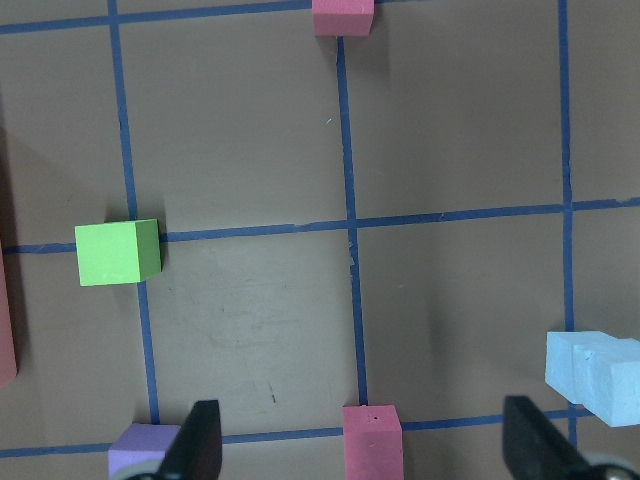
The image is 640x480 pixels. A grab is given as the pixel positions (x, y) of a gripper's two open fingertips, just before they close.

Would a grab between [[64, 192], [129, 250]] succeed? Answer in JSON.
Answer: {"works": false, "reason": "finger_hits_object"}

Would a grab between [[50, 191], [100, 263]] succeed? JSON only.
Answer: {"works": false, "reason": "finger_hits_object"}

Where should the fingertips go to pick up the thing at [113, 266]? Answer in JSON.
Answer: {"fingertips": [[93, 218], [148, 284]]}

